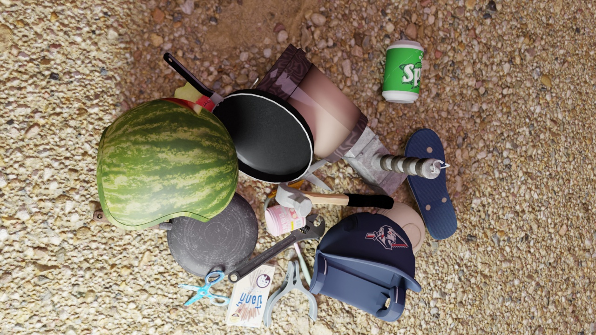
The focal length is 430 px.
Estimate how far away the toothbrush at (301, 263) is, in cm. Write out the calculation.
Edge pixels: (294, 243), (310, 284)
Actual size across the line of sight ≈ 10.7 cm
Size in pixels = √((310 − 294)² + (284 − 243)²) = 44 px
Distance = focal length × actual size / size in pixels = 430 × 10.7 / 44 = 104.6 cm
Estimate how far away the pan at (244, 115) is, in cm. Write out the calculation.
Edge pixels: (164, 55), (307, 171)
Actual size across the line of sight ≈ 36.8 cm
Size in pixels = √((307 − 164)² + (171 − 55)²) = 184 px
Distance = focal length × actual size / size in pixels = 430 × 36.8 / 184 = 86.0 cm
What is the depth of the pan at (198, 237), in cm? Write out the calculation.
Edge pixels: (170, 253), (257, 219)
Actual size across the line of sight ≈ 19.9 cm
Size in pixels = √((257 − 170)² + (253 − 219)²) = 93 px
Distance = focal length × actual size / size in pixels = 430 × 19.9 / 93 = 92.0 cm
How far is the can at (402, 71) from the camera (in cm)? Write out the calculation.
Edge pixels: (406, 40), (399, 103)
Actual size across the line of sight ≈ 15.4 cm
Size in pixels = √((406 − 399)² + (103 − 40)²) = 63 px
Distance = focal length × actual size / size in pixels = 430 × 15.4 / 63 = 105.1 cm
